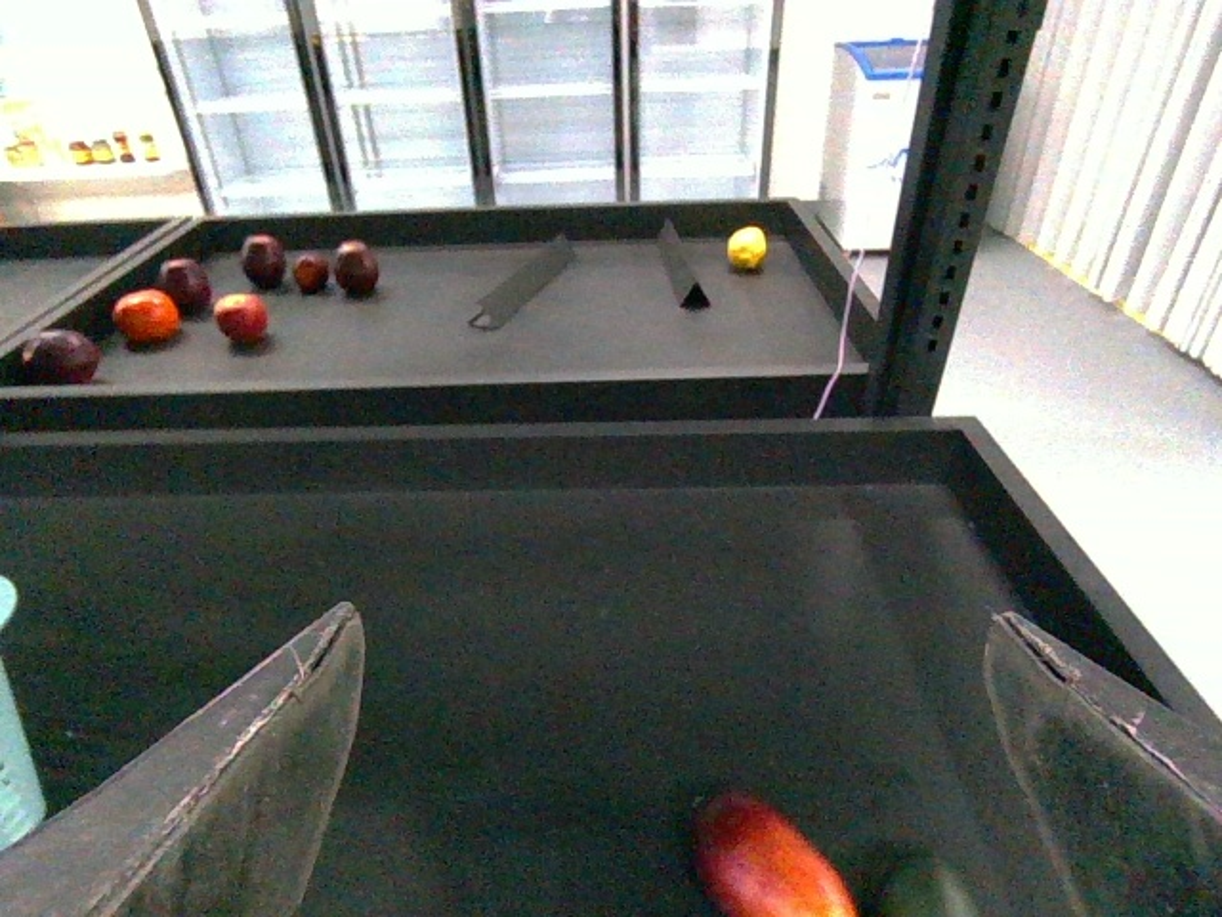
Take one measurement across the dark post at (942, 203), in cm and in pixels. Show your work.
Physical size ~ 7.5 cm
Opposite edges: (904, 194), (986, 214)
Apparent size = sqrt((986 - 904)**2 + (214 - 194)**2) = 84 px
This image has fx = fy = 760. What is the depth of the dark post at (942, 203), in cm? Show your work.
Distance from the camera = focal length * physical size / apparent size = 760 * 7.5 / 84 = 67.9 cm
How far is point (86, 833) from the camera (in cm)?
6.3
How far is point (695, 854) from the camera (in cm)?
46.0
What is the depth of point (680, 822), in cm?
49.0
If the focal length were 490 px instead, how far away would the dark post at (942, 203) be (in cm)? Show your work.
Distance from the camera = focal length * physical size / apparent size = 490 * 7.5 / 84 = 43.8 cm
